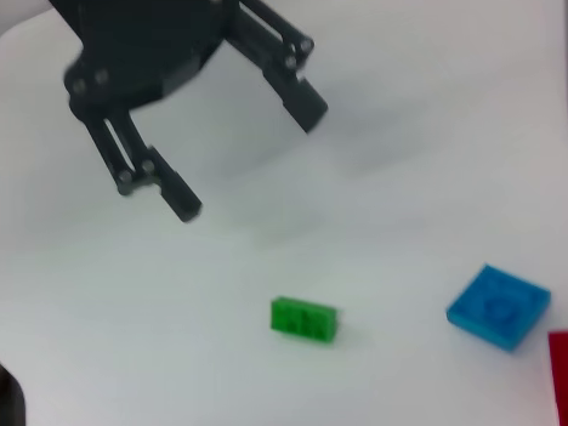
Query: Give an estimate of the overall length of the green block at x=294, y=317.
1: 20 mm 2: 12 mm 3: 52 mm 4: 32 mm
Result: 4
Query: Determine the physical width of the green block at x=294, y=317.
1: 16 mm 2: 60 mm 3: 31 mm
Result: 1
Query: i need the depth for the blue block at x=499, y=307
1: 131 mm 2: 83 mm 3: 207 mm 4: 328 mm
Result: 4
Query: What is the Euclidean distance between the blue block at x=499, y=307 and the green block at x=294, y=317?
1: 93 mm 2: 355 mm 3: 182 mm
Result: 1
